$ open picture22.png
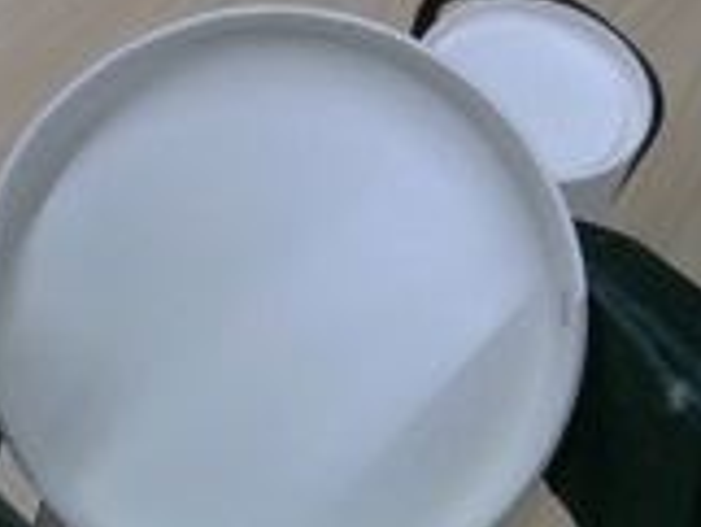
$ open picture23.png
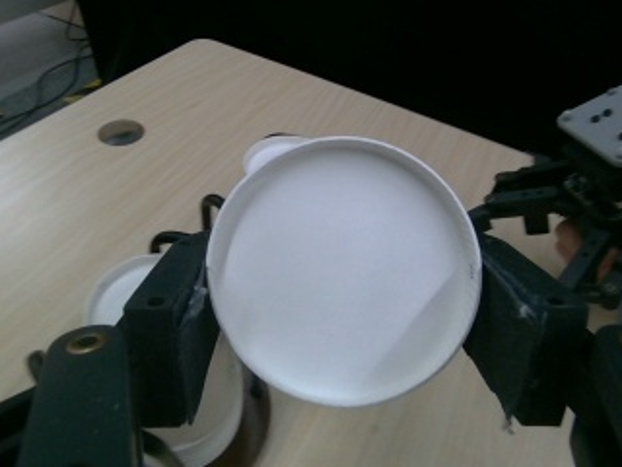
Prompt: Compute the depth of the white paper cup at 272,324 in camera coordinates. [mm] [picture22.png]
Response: 84 mm.

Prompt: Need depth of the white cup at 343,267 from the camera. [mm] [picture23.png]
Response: 87 mm.

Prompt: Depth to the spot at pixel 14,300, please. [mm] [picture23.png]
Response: 309 mm.

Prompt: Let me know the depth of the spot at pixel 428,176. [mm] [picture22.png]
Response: 86 mm.

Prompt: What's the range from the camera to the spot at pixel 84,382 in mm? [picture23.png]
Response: 57 mm.

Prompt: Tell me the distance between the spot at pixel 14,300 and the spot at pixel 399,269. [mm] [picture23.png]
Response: 332 mm.

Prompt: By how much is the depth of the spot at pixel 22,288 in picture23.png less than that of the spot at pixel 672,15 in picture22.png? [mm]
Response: 124 mm.

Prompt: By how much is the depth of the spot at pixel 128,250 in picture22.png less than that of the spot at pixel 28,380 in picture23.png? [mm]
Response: 189 mm.

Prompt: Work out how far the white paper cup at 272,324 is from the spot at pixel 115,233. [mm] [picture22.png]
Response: 16 mm.

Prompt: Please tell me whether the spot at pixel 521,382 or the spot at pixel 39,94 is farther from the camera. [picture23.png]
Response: The spot at pixel 39,94.

